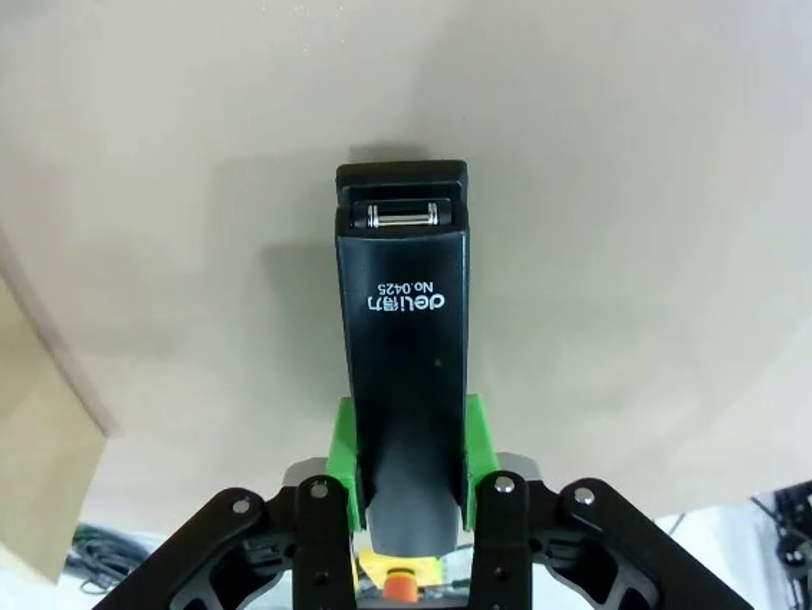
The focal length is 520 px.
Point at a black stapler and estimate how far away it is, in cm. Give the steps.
Pixel: (406, 357)
Opposite edges: (347, 359), (467, 358)
Span in pixels = sqrt((467 - 347)**2 + (359 - 358)**2) = 120 px
True span ~ 2.7 cm
Depth = focal length * true span / span in pixels = 520 * 2.7 / 120 = 11.7 cm
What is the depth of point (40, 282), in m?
0.163
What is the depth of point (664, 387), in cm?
19.8
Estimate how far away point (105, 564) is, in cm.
63.0
